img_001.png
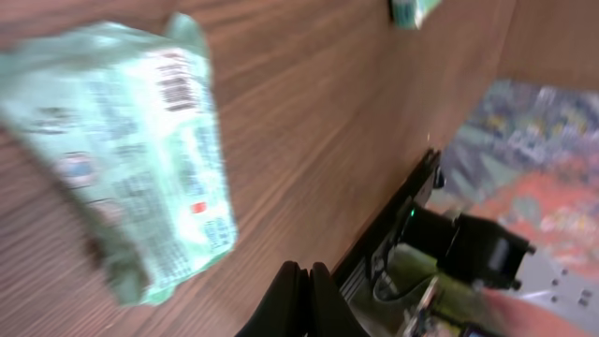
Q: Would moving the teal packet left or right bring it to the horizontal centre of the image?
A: Right
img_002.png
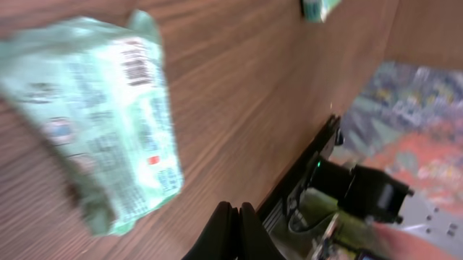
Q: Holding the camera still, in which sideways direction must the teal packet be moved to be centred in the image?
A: Right
